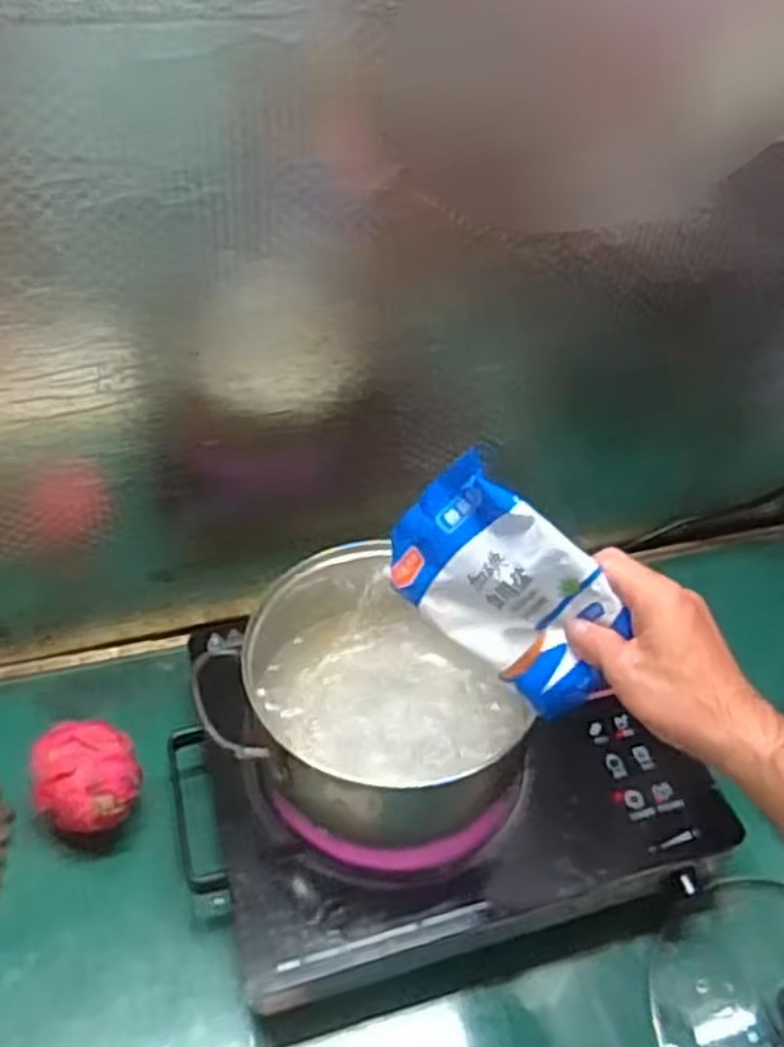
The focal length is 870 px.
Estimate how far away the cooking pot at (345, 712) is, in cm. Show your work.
Edge pixels: (268, 588), (471, 825)
Physical span ≈ 24.5 cm
Span in pixels = √((471 − 268)² + (825 − 588)²) = 312 px
Depth = focal length × physical span / span in pixels = 870 × 24.5 / 312 = 68.3 cm
